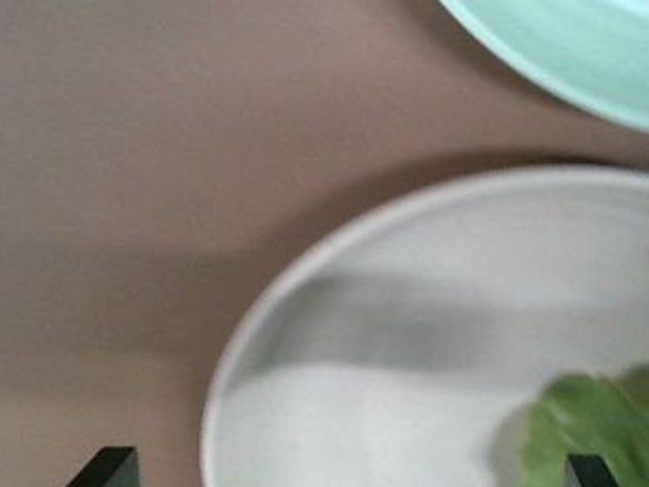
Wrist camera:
[request] Can you tell how far the pale beige plate at pixel [393, 413] is from the camera? In inches, please. Format: JSON
[reply] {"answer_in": 8.9}
[request] Can you tell how far the surface at [547, 413] is from the camera? In inches, please. Format: JSON
[reply] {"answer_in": 8.6}
[request] Can you tell how far the surface at [110, 251] is from the camera? In inches, please. Format: JSON
[reply] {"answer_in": 8.5}
[request] Can you tell how far the surface at [313, 220] is from the camera? In inches, please. Format: JSON
[reply] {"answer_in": 8.1}
[request] Can you tell how far the surface at [54, 432] is from the camera? In inches, please. Format: JSON
[reply] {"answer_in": 9.8}
[request] Can you tell how far the surface at [28, 413] is from the camera? In inches, please. Format: JSON
[reply] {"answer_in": 9.7}
